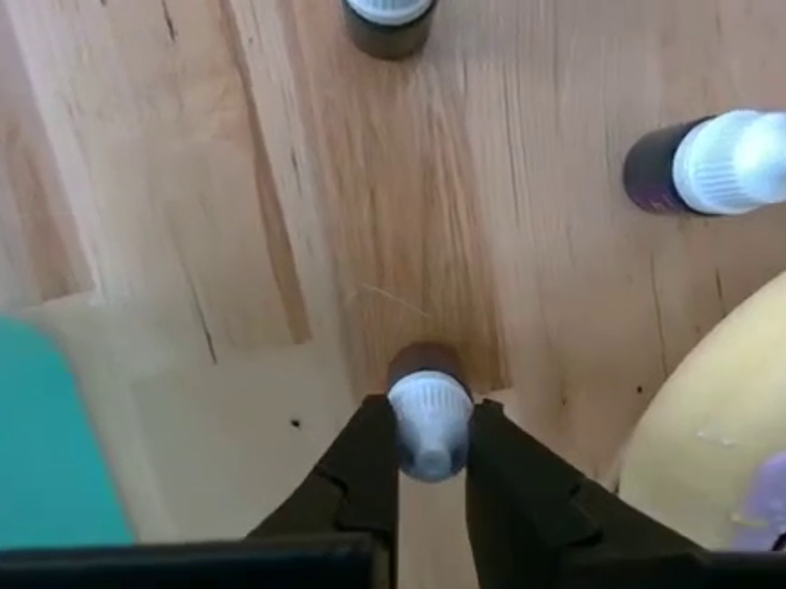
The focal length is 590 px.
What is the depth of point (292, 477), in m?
0.145
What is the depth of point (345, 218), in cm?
13.2
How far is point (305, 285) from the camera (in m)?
0.135
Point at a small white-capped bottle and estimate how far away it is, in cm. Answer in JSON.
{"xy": [727, 164], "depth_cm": 9.4}
